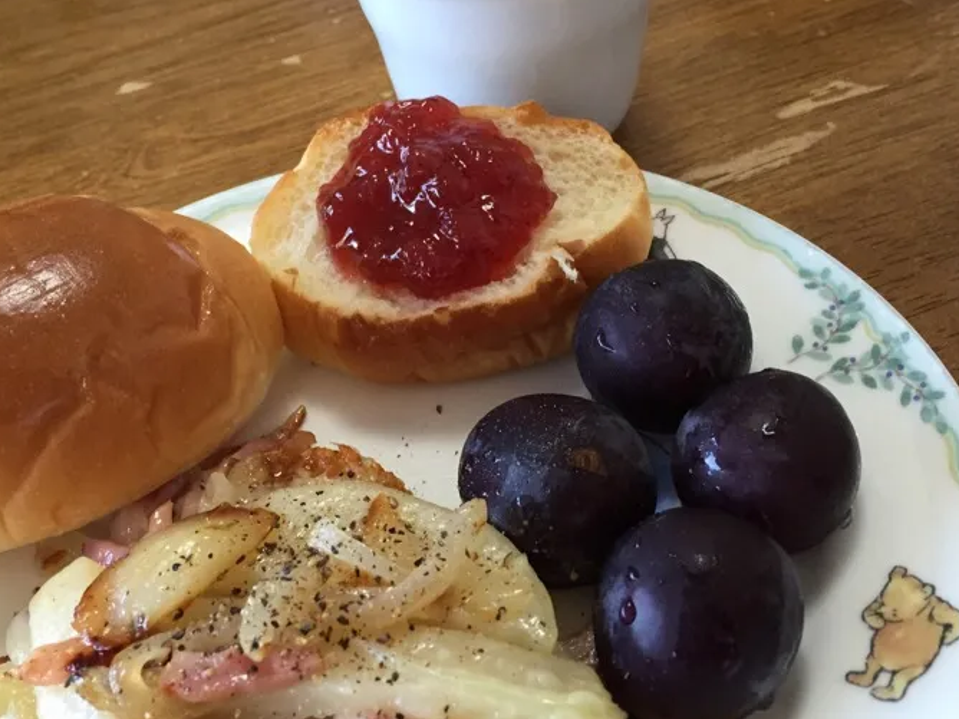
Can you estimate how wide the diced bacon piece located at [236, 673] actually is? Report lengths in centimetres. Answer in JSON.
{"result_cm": 0.8}

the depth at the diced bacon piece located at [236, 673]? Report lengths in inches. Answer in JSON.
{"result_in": 10.8}

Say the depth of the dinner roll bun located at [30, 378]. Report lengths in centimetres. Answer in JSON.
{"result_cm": 30.9}

